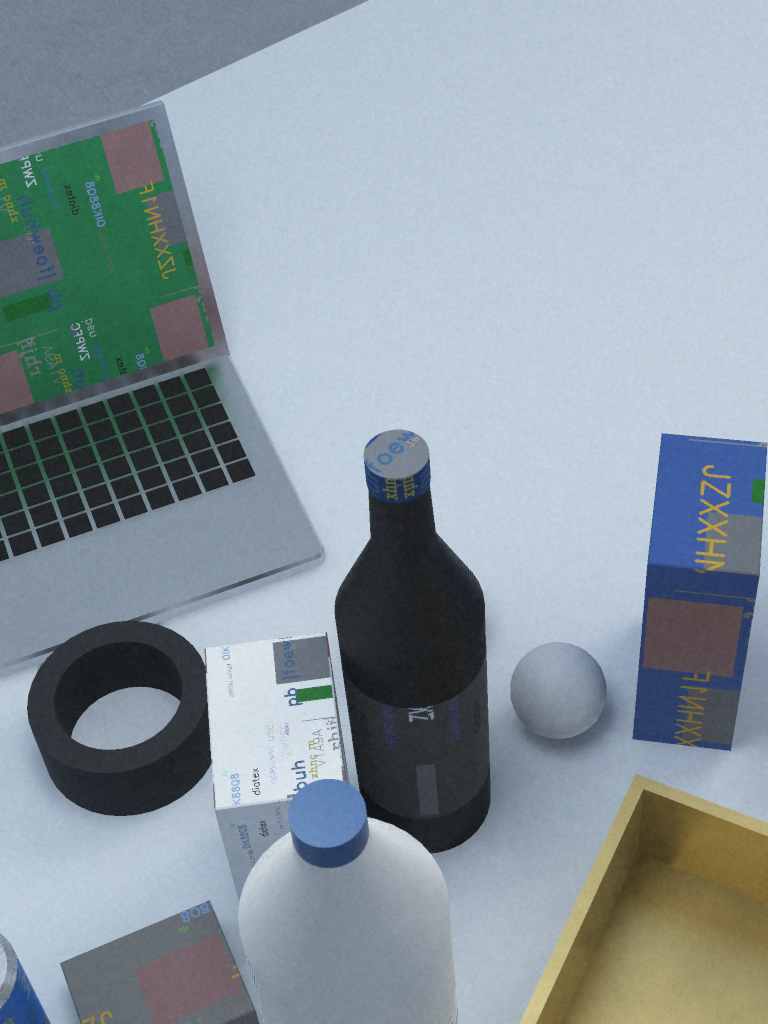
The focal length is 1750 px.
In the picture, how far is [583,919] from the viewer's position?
89.2cm

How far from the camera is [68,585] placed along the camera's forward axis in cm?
112.9

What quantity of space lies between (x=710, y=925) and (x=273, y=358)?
1.721ft

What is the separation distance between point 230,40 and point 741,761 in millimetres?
1821

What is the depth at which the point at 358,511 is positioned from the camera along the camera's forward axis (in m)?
1.17

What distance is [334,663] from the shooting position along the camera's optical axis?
3.581 ft

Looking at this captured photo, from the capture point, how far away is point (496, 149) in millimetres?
1403

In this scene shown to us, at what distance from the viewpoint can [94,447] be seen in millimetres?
1206

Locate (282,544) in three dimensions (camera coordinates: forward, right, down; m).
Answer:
(1.140, -0.066, 0.021)

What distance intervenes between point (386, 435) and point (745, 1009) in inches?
14.76

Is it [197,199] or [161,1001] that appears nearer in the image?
[161,1001]

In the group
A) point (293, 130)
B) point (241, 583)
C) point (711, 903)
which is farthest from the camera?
point (293, 130)

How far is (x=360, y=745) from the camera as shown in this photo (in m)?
0.94

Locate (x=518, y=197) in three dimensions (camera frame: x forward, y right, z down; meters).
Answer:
(1.364, 0.105, -0.245)

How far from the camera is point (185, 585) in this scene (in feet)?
3.69

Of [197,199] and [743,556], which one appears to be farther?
[197,199]

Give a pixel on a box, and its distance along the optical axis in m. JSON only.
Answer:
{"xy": [699, 589], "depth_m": 0.921}
